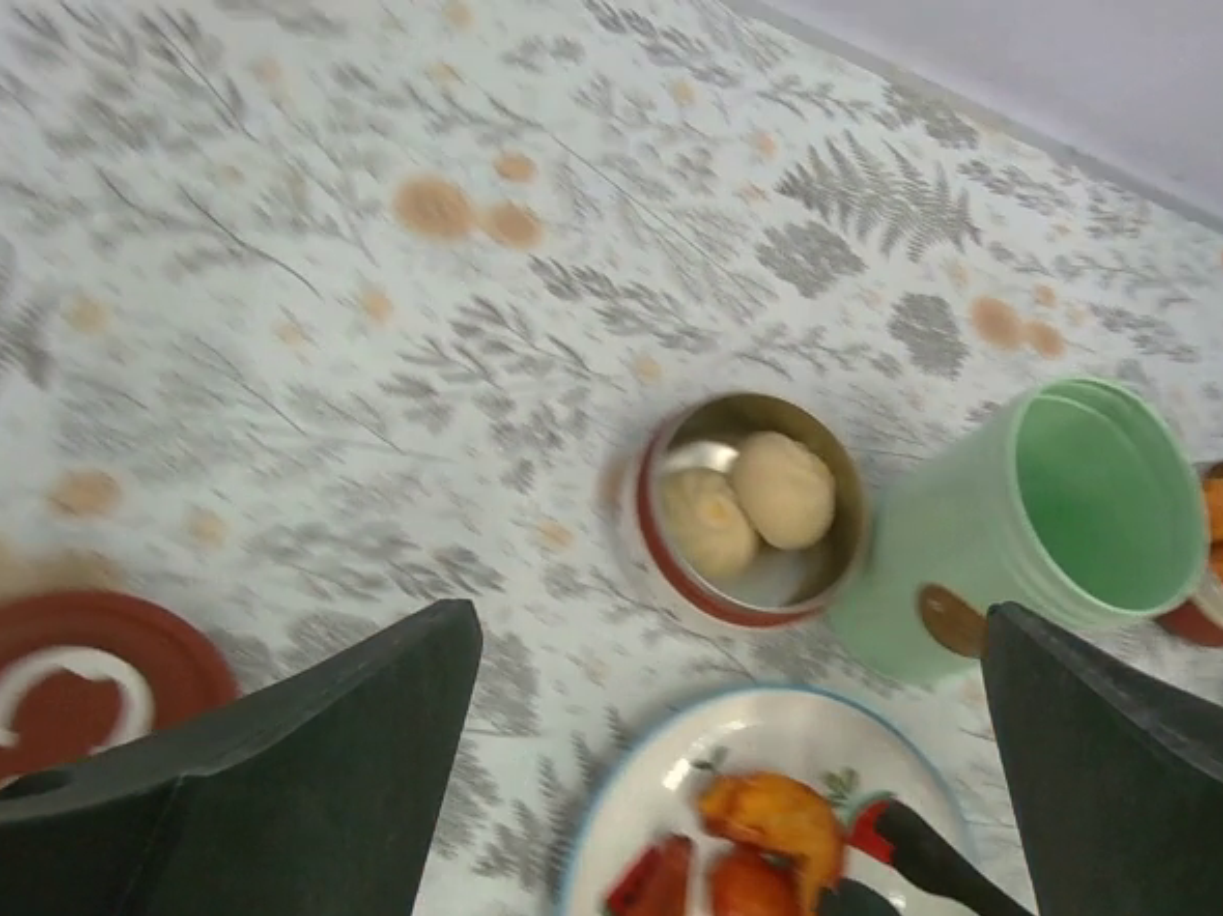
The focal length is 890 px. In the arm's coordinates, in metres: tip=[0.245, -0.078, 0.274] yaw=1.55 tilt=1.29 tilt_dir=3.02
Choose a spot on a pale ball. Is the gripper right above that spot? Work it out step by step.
Pale ball: pixel (786, 488)
Spot straight below the gripper: (517, 778)
Offset right in the picture ≈ 0.104 m
Offset up in the picture ≈ 0.132 m
Picture right, in the arm's axes = (cos(yaw), sin(yaw)) = (cos(1.55), sin(1.55)) = (0.021, 1.000)
Picture up, in the arm's axes = (-sin(yaw), cos(yaw)) = (-1.000, 0.021)
Move = offset right × picture right + offset up × picture up = 0.104 × (0.021, 1.000) + 0.132 × (-1.000, 0.021) = (-0.130, 0.107) m
Target = tip + move = (0.245, -0.078) + (-0.130, 0.107) = (0.115, 0.029) m
Length of the move = √((-0.130)² + 0.107²) = 0.168 m
Lined up (within 0.02 m)? 0.168 ≥ 0.02, so no
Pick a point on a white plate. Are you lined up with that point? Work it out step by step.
White plate: pixel (792, 730)
Spot straight below the gripper: (517, 778)
Offset right in the picture ≈ 0.126 m
Offset up in the picture ≈ 0.028 m
Picture right, in the arm's axes = (cos(yaw), sin(yaw)) = (cos(1.55), sin(1.55)) = (0.021, 1.000)
Picture up, in the arm's axes = (-sin(yaw), cos(yaw)) = (-1.000, 0.021)
Move = offset right × picture right + offset up × picture up = 0.126 × (0.021, 1.000) + 0.028 × (-1.000, 0.021) = (-0.025, 0.127) m
Target = tip + move = (0.245, -0.078) + (-0.025, 0.127) = (0.220, 0.049) m
Length of the move = √((-0.025)² + 0.127²) = 0.129 m
Lined up (within 0.02 m)? 0.129 ≥ 0.02, so no
